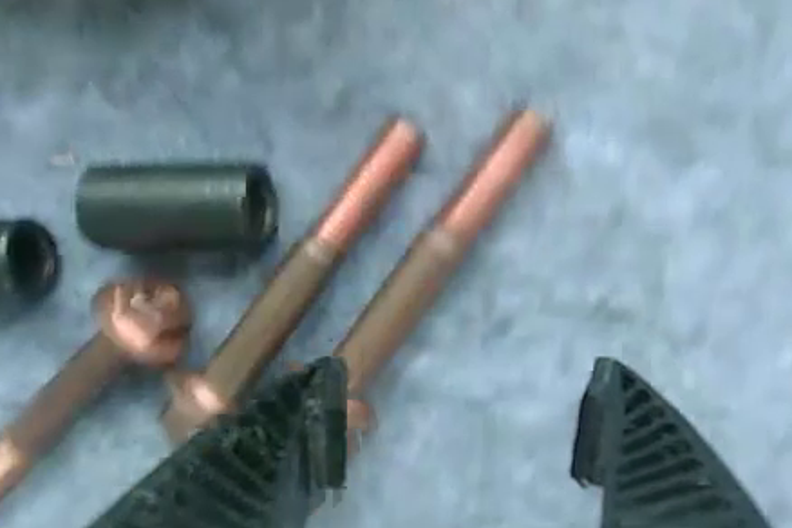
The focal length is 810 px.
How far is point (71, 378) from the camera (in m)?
0.160
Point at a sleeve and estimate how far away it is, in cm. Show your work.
Location: (176, 207)
Opposite edges: (75, 207), (277, 207)
Apparent span = 277 - 75 = 202 px
True span: about 3.7 cm
Distance from the camera = focal length * true span / apparent span = 810 * 3.7 / 202 = 14.8 cm
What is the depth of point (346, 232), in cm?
15.1
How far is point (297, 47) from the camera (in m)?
0.159
